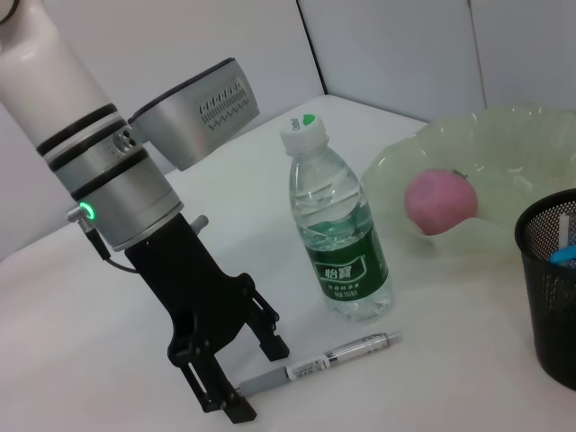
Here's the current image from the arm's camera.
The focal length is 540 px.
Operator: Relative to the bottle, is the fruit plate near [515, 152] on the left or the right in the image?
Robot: right
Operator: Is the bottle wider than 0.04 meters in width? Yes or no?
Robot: yes
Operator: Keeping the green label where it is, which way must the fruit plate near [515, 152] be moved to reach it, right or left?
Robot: left
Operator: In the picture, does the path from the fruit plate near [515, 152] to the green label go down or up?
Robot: down
